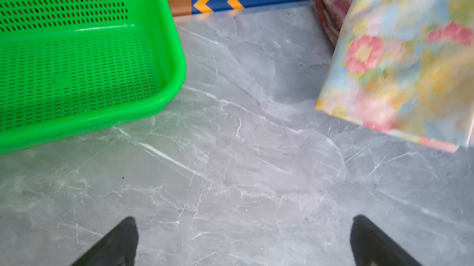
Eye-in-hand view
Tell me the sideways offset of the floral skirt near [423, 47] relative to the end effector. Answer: Right by 204 mm
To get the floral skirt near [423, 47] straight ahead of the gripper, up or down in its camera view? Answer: Up
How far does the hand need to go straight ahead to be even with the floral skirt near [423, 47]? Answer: 186 mm
